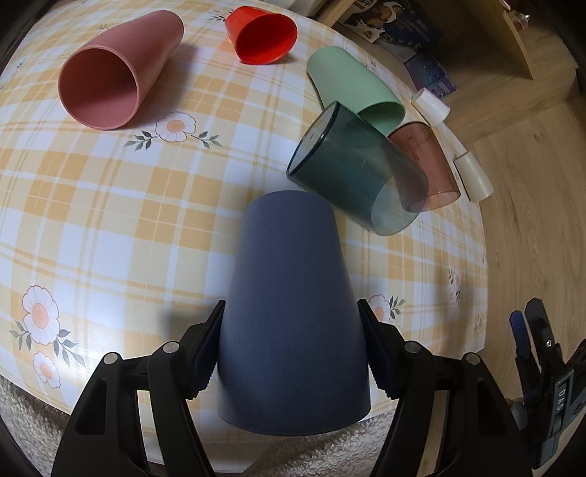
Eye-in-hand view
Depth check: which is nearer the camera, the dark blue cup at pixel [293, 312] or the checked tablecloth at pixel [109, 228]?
dark blue cup
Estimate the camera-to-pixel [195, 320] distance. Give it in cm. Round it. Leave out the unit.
12
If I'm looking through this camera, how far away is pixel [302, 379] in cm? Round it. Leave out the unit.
6
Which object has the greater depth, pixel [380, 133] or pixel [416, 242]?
pixel [416, 242]
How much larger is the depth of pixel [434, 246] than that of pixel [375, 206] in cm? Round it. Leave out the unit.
11
